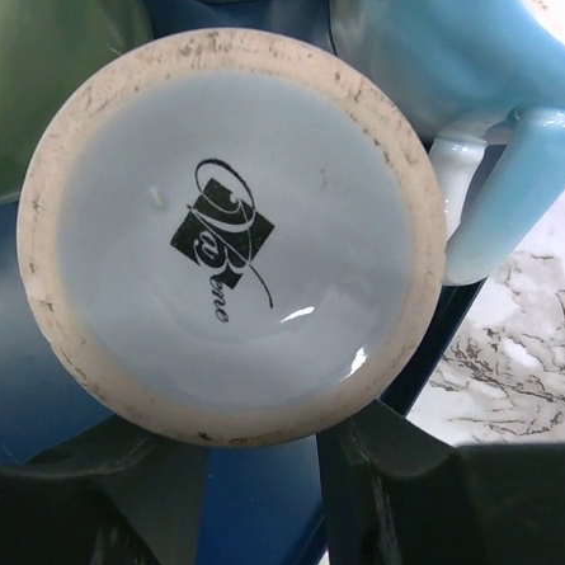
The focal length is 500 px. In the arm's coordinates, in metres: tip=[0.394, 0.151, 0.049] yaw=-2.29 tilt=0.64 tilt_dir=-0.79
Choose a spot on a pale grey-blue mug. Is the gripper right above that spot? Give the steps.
Pale grey-blue mug: pixel (229, 243)
Where the gripper would land: (261, 330)
Error right in the image ≈ -0.005 m
Error up in the image ≈ 0.044 m
Image right, in the arm's axes = (cos(yaw), sin(yaw)) = (cos(-2.29), sin(-2.29)) = (-0.659, -0.752)
Image up, in the arm's axes = (-sin(yaw), cos(yaw)) = (0.752, -0.659)
Move = error right × image right + error up × image up = -0.005 × (-0.659, -0.752) + 0.044 × (0.752, -0.659) = (0.036, -0.025) m
New position = tip + move = (0.394, 0.151) + (0.036, -0.025) = (0.430, 0.126) m
Length of the move = √(0.036² + (-0.025)²) = 0.044 m
Lined up (within 0.02 m)? 0.044 ≥ 0.02, so no
